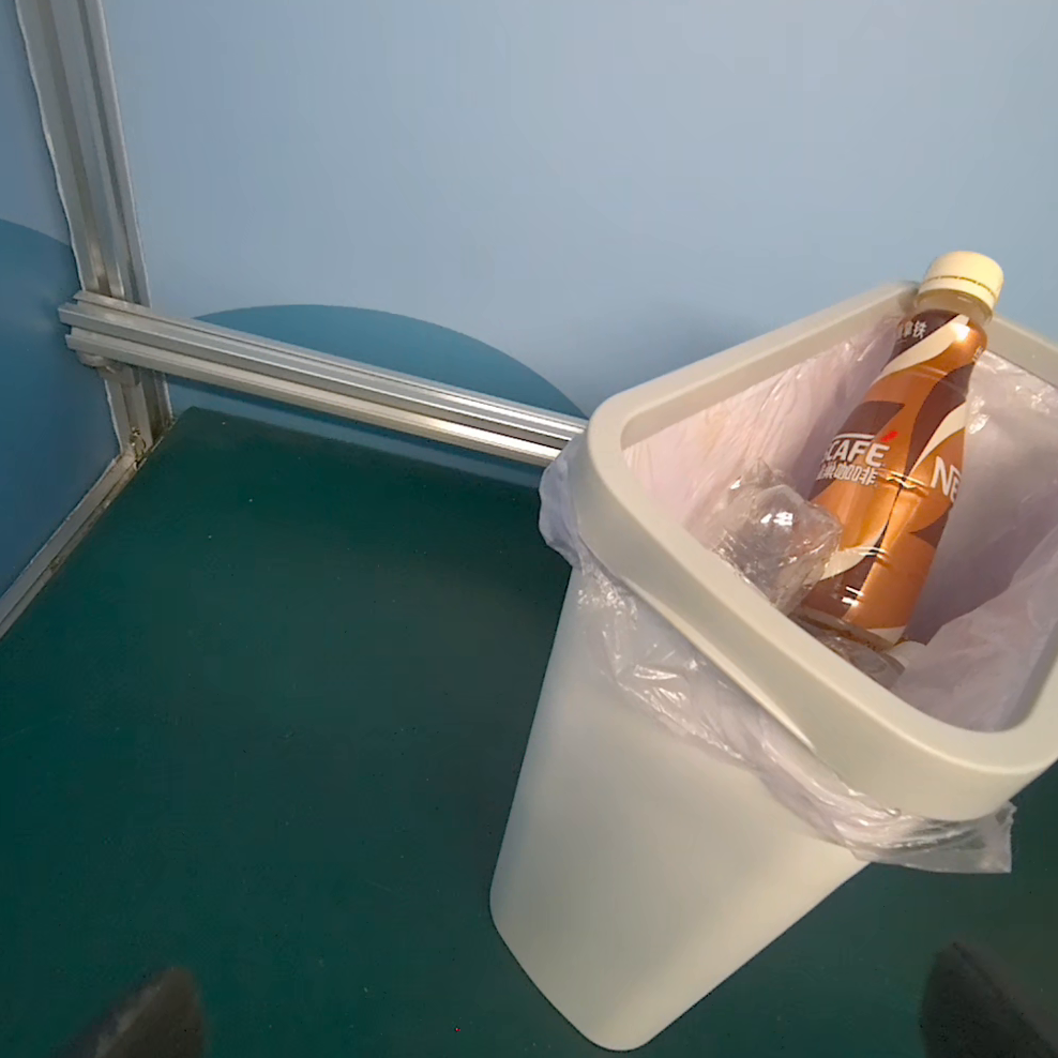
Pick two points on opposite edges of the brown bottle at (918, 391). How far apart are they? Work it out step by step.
True span: about 15.9 cm
Endpoints: (835, 629), (968, 252)
Span in pixels = sqrt((968 - 835)^2 + (629 - 252)^2) = 400 px
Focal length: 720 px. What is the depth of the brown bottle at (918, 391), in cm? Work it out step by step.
Depth = focal length * true span / span in pixels = 720 * 15.9 / 400 = 28.6 cm
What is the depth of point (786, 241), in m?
0.46
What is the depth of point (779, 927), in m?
0.23
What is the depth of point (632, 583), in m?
0.18
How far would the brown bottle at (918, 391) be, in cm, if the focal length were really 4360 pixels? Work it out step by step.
Depth = focal length * true span / span in pixels = 4360 * 15.9 / 400 = 173.3 cm
